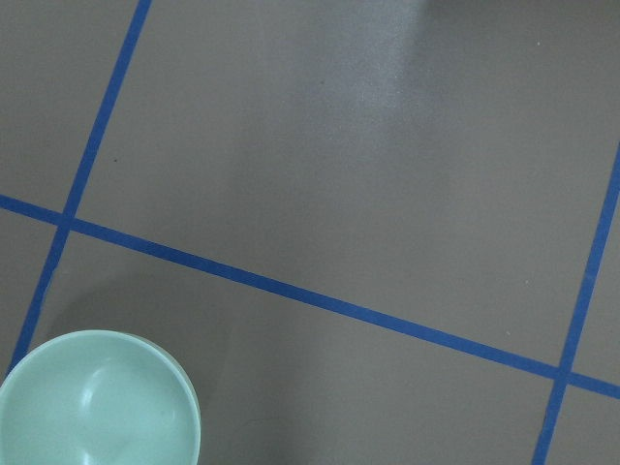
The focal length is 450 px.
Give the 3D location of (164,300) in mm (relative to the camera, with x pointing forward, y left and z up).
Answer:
(344, 112, -54)

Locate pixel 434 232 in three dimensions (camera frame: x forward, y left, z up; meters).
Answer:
(0.350, -0.097, -0.001)

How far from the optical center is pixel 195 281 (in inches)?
13.60

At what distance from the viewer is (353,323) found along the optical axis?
34.6cm

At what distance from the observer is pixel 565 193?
13.88 inches

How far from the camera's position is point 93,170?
0.35m

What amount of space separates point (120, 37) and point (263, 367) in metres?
0.28

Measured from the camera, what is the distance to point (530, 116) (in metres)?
0.35

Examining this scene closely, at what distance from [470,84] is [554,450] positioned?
0.962ft

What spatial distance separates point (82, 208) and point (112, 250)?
40 mm

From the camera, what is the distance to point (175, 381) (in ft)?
1.05

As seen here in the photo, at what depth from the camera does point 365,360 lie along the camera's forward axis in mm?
345

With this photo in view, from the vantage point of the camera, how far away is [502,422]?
34.4 cm

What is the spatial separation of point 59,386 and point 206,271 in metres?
0.13

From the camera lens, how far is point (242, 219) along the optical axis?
34.8cm

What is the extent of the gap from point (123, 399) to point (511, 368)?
0.29 m

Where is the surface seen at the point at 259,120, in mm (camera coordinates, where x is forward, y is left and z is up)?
(352, 40, 87)

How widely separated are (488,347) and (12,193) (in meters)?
0.39
